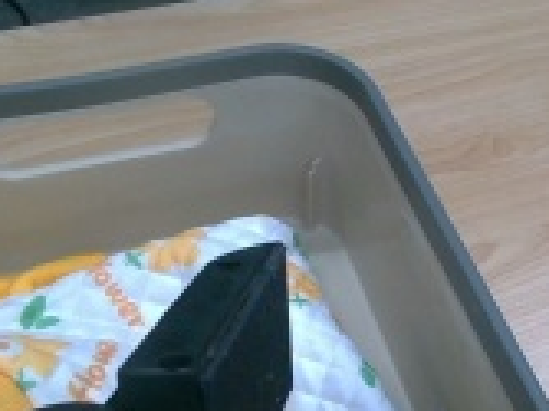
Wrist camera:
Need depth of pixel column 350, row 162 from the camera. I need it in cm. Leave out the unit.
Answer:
28.0
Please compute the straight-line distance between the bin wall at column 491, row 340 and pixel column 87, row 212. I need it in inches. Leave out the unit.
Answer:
6.9
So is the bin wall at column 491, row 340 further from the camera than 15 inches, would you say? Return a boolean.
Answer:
false
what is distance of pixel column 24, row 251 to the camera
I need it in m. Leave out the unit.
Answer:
0.302
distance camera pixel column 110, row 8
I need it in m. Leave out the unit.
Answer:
1.639
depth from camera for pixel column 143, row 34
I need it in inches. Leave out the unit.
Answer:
17.2
